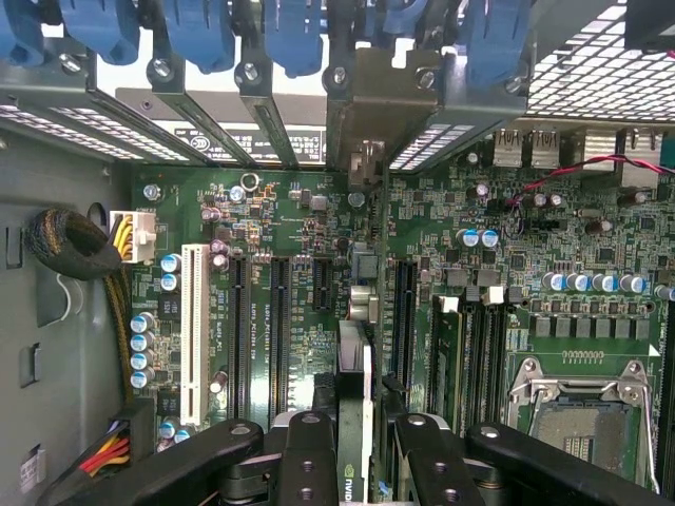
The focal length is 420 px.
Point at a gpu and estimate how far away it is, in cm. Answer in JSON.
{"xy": [355, 395], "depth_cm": 13.3}
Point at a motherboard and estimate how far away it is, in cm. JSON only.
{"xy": [506, 242], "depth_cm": 20.9}
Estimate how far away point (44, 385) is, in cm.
15.6
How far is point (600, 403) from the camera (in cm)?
21.4
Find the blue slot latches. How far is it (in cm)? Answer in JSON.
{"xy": [296, 32], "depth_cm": 8.3}
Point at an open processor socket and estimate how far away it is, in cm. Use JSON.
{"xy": [580, 405], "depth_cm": 21.4}
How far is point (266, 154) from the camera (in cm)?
18.4
